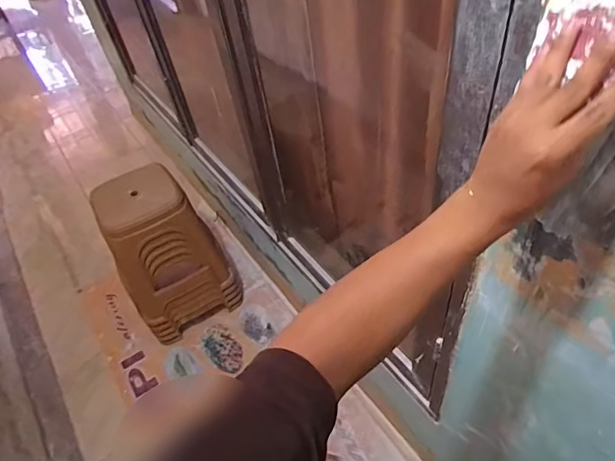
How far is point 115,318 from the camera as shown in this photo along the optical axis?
1.830 meters

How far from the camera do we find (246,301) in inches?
72.02

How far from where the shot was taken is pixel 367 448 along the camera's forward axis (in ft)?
4.763

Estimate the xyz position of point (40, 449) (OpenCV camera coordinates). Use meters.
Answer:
(-0.732, 0.603, 1.307)

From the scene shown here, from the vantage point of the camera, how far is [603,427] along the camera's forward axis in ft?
1.967

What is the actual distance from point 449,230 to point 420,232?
28mm

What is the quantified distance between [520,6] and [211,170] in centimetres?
159.7

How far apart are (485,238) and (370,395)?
129.7cm

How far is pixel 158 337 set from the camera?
5.664 feet

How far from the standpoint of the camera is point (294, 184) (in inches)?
59.51

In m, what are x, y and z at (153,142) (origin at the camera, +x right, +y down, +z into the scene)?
(-0.881, -0.507, 2.625)

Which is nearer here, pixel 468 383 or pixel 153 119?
pixel 468 383

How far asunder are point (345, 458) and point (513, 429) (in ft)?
2.466

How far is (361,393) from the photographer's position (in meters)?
1.557

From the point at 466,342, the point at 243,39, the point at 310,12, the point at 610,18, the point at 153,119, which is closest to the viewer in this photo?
the point at 610,18

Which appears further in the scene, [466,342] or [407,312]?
[466,342]

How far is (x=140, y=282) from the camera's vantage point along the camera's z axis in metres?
1.562

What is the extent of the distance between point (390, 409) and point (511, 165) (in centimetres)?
135.4

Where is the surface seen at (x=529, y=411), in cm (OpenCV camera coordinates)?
(37.2, 30.3, 73.9)

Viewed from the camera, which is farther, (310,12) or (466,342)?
(310,12)

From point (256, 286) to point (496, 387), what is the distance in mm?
1212

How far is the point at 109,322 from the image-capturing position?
1824mm

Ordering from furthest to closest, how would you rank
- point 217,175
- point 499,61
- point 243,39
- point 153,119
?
point 153,119, point 217,175, point 243,39, point 499,61
